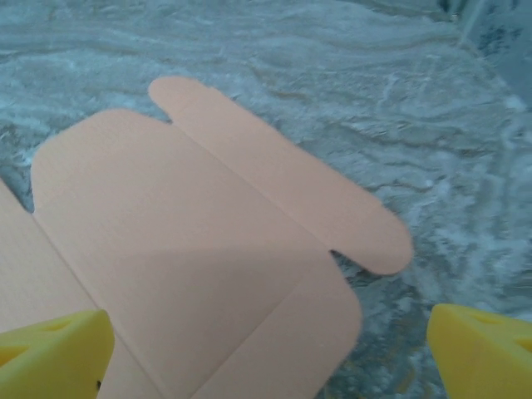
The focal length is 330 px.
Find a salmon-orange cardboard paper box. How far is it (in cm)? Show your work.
Location: (196, 226)
Opposite edges: (110, 362), (269, 127)
Size in pixels = √((269 − 110)² + (362 − 127)²) = 284 px
Real size ≈ 17.0 cm
Distance = focal length × real size ÷ size in pixels = 330 × 17.0 ÷ 284 = 19.8 cm
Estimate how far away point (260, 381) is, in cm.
14.2
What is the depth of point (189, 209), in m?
0.193
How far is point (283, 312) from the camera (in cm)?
15.9
